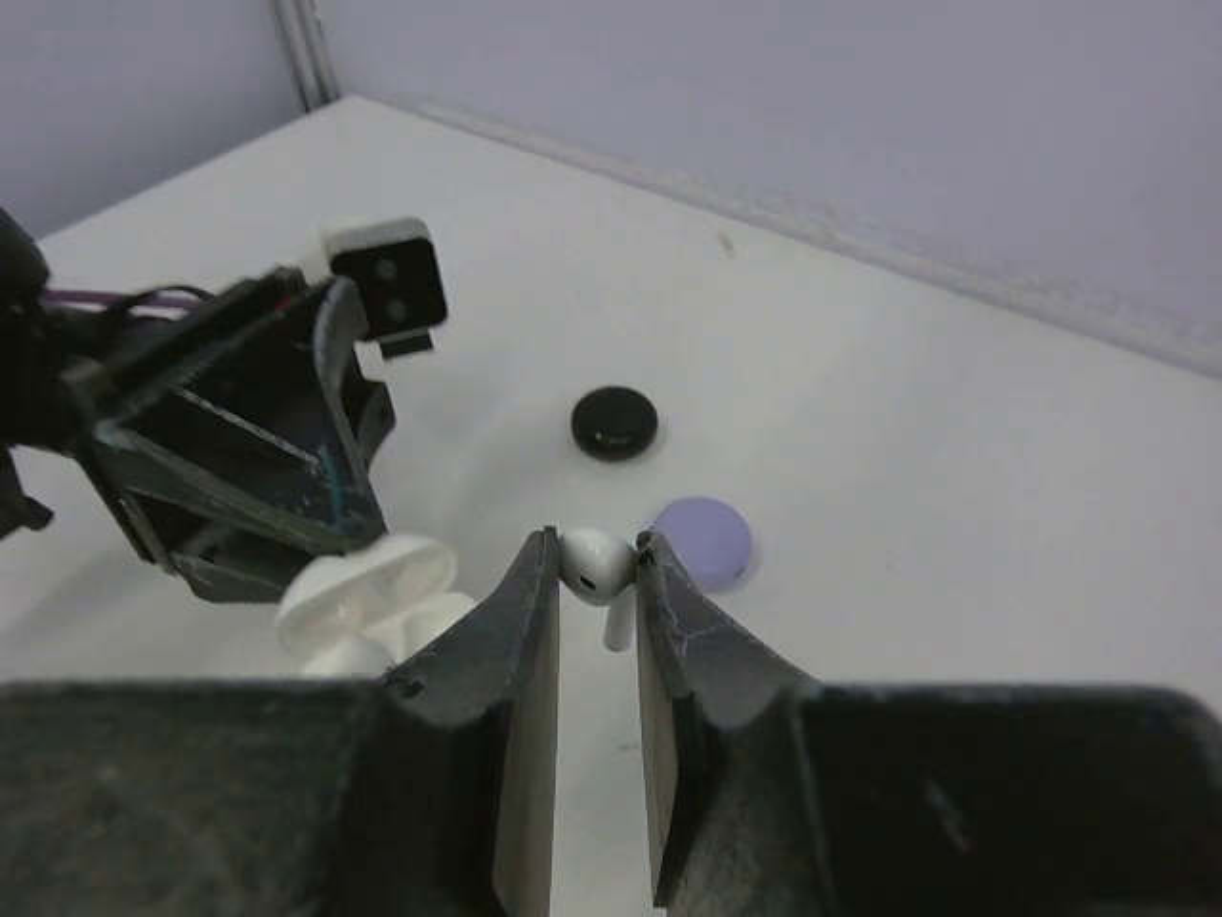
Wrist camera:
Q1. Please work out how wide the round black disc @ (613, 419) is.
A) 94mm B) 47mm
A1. B) 47mm

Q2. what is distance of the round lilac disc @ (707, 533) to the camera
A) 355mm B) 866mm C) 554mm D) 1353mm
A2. A) 355mm

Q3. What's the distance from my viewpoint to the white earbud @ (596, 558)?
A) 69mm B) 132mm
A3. B) 132mm

